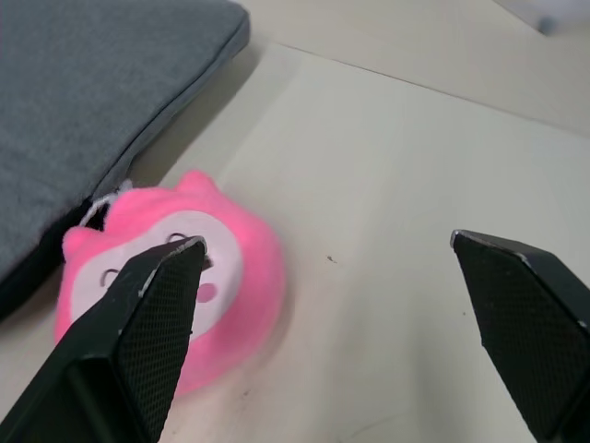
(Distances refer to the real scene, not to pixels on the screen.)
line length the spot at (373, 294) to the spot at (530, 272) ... 126 mm
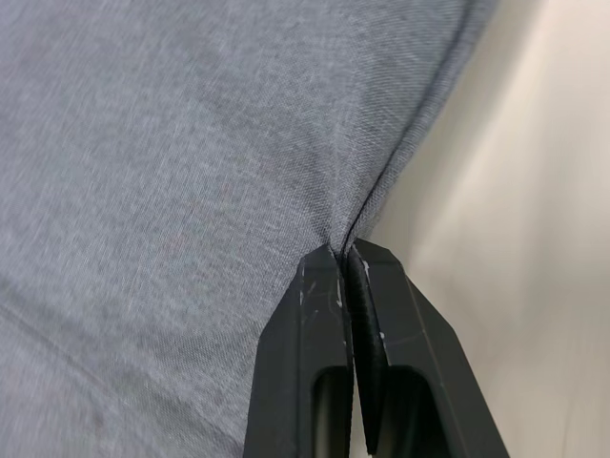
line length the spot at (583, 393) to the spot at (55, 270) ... 159 mm
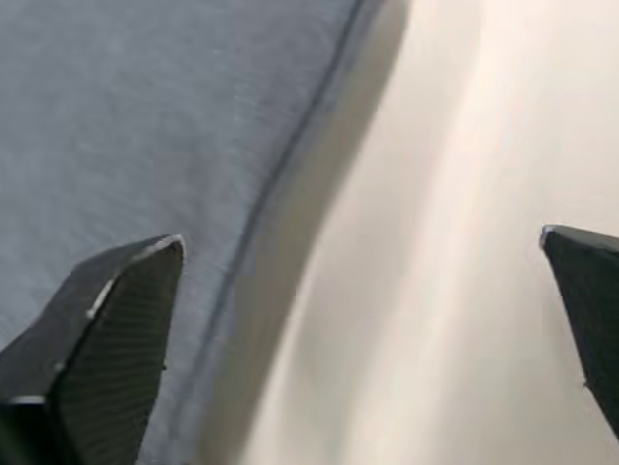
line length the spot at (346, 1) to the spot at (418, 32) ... 53 mm
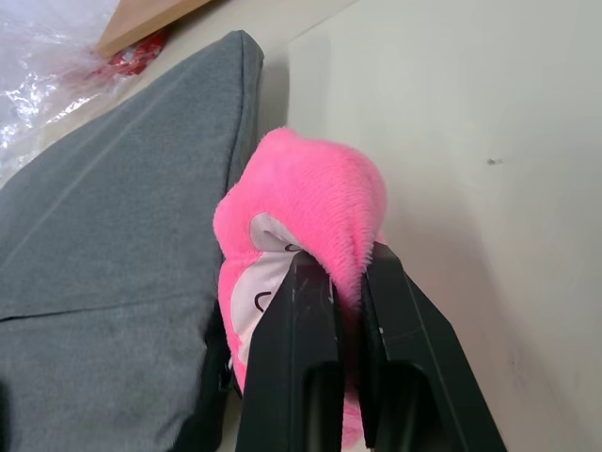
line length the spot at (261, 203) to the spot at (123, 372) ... 125 mm
